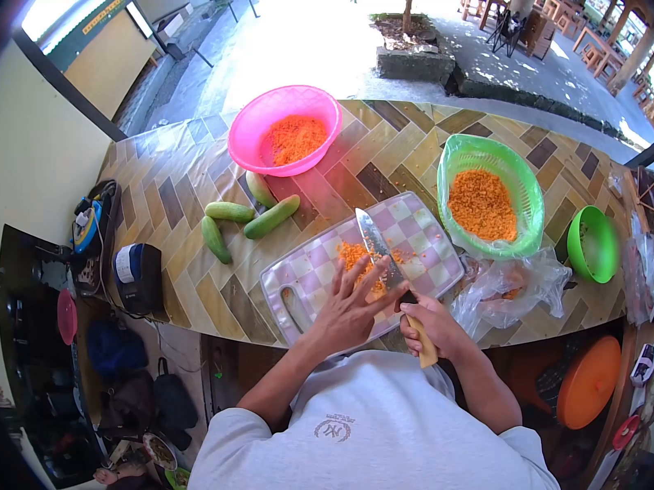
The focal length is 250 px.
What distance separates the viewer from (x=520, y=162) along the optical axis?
0.362 metres

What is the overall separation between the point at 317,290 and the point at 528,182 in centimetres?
46.8

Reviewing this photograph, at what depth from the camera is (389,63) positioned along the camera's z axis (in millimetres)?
1632

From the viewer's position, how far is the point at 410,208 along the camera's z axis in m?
0.469

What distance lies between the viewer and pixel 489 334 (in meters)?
0.408

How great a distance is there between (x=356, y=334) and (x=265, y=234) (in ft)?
0.887

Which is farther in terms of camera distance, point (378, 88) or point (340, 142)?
point (378, 88)

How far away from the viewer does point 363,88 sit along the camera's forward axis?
184.5cm

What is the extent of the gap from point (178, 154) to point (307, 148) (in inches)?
16.10

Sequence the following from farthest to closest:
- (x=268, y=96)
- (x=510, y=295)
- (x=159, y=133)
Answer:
(x=159, y=133) > (x=268, y=96) > (x=510, y=295)

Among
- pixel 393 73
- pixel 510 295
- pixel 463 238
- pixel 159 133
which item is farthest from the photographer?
pixel 393 73

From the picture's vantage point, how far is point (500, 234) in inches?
15.33

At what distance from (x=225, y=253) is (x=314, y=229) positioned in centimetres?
19.2

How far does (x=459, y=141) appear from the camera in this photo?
0.378 m

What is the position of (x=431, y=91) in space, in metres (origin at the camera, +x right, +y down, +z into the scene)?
(0.919, -1.374, 1.797)

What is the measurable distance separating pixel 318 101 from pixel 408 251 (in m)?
0.393

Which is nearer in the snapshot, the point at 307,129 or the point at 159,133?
the point at 307,129

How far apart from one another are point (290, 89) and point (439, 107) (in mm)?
388

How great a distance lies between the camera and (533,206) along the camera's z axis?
35.9 centimetres

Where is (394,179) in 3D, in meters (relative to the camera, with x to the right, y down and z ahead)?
(0.144, -0.139, 0.509)

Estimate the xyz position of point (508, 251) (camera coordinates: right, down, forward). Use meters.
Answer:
(0.291, 0.012, 0.328)

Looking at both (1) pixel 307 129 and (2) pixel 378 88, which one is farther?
(2) pixel 378 88

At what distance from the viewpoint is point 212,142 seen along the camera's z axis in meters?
0.601
